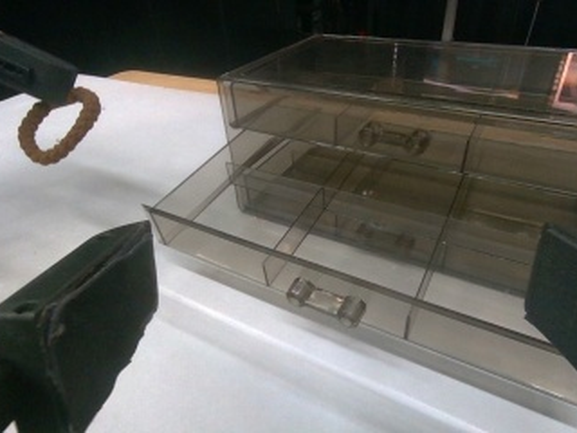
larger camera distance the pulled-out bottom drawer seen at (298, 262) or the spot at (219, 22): The spot at (219, 22).
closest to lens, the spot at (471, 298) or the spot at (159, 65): The spot at (471, 298).
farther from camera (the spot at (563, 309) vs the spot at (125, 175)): The spot at (125, 175).
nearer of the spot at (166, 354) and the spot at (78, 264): The spot at (78, 264).
